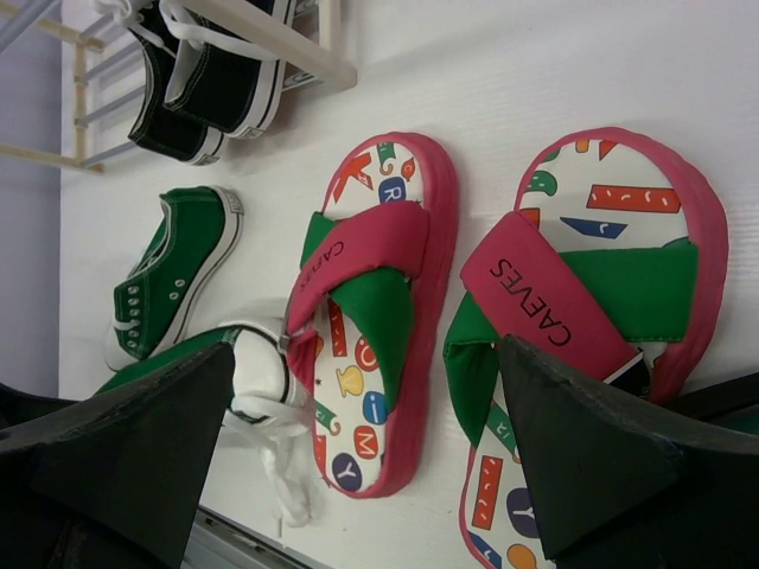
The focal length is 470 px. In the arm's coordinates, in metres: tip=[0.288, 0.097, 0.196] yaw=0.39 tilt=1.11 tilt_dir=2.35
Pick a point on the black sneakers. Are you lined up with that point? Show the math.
Black sneakers: at (203, 71)
Spot straight below the gripper: (476, 343)
Gap right in the picture ≈ -0.201 m
Gap up in the picture ≈ 0.196 m
Picture right, in the arm's axes = (cos(yaw), sin(yaw)) = (cos(0.39), sin(0.39)) = (0.925, 0.380)
Picture up, in the arm's axes = (-sin(yaw), cos(yaw)) = (-0.380, 0.925)
Move = gap right * picture right + gap up * picture up = -0.201 * (0.925, 0.380) + 0.196 * (-0.380, 0.925) = (-0.260, 0.105) m
Target = tip + move = (0.288, 0.097) + (-0.260, 0.105) = (0.028, 0.202) m
Length of the move = sqrt((-0.260)^2 + 0.105^2) = 0.280 m
Lined up (within 0.02 m)? 0.280 >= 0.02, so no
